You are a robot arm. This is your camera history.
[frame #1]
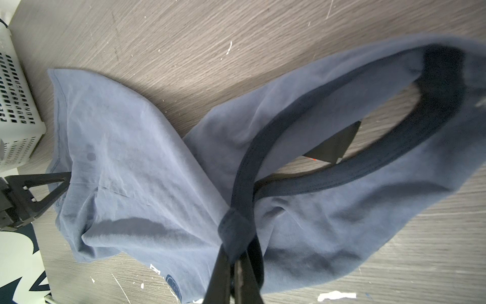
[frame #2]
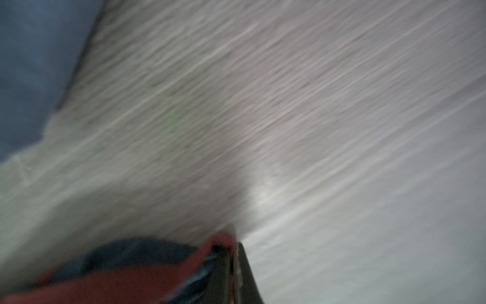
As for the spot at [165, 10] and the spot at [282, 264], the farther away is the spot at [282, 264].
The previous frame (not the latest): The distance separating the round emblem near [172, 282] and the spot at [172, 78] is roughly 27.1 cm.
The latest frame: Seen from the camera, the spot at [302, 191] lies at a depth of 9.4 cm.
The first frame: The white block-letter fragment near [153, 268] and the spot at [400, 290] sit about 30.4 cm from each other.
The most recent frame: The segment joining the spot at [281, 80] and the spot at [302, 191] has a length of 5.6 cm.
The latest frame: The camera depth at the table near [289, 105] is 8.0 cm.
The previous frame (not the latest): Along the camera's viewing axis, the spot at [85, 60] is 29.1 cm out.
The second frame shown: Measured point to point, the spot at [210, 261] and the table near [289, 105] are 8.6 cm apart.
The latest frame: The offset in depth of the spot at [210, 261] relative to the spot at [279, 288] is -2.1 cm.
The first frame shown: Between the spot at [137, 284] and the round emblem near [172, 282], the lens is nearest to the round emblem near [172, 282].
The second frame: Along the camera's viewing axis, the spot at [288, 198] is 9.4 cm out.
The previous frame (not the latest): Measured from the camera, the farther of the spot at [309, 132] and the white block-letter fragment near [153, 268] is the white block-letter fragment near [153, 268].
